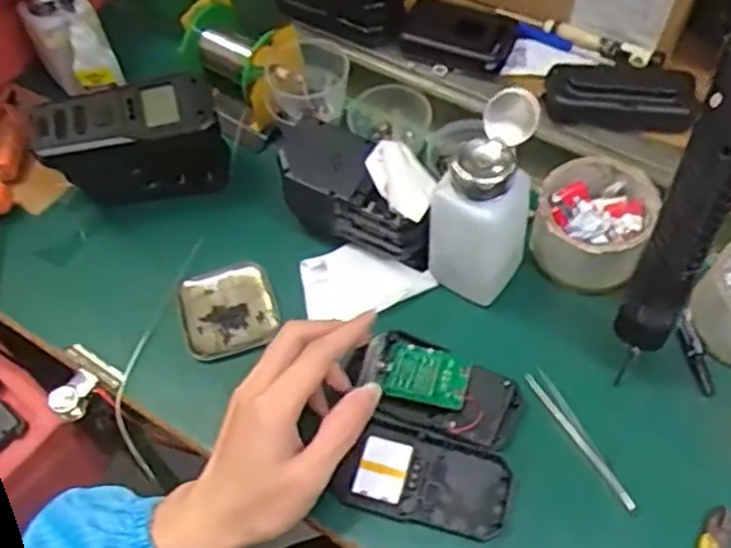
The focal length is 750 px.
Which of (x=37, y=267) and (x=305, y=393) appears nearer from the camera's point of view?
(x=305, y=393)

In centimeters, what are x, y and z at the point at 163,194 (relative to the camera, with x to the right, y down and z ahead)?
(-16.5, -6.5, 61.1)

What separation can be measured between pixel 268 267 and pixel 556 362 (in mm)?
221

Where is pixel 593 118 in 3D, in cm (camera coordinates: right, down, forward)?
(17.1, -11.7, 56.5)

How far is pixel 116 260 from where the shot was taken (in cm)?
57.8

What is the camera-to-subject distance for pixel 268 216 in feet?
1.897

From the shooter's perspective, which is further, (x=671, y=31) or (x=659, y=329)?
(x=671, y=31)

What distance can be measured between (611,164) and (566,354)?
0.461 ft

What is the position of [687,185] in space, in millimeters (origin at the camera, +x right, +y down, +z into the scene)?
(180, -49, 420)

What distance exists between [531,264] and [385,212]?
0.122 meters

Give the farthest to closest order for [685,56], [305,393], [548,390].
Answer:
[685,56]
[548,390]
[305,393]

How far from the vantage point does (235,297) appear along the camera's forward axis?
1.843 feet

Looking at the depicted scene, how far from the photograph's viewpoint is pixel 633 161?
541 millimetres

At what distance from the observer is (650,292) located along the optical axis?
0.455 meters

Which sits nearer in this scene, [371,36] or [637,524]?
[637,524]

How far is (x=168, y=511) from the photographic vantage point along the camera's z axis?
453 millimetres

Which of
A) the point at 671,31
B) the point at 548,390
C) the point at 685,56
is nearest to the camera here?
the point at 548,390

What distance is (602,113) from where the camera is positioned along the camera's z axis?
1.839ft

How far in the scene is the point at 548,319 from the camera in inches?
21.22

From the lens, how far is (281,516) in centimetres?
42.8

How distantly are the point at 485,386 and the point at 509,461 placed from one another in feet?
0.165

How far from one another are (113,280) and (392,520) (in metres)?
0.274

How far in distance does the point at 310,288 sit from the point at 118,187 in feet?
0.573
